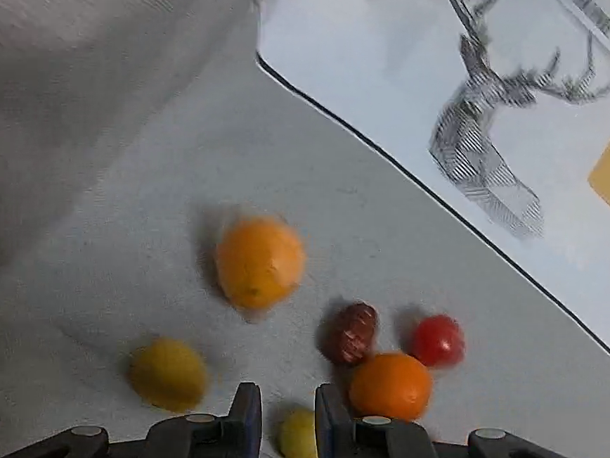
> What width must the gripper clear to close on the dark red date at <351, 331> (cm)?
2 cm.
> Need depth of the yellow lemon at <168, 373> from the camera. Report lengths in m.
0.19 m.
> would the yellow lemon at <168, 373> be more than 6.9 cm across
No.
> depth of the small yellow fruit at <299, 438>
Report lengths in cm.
21 cm.
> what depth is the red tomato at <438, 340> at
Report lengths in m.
0.26 m.
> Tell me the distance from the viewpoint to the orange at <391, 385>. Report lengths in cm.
23 cm.
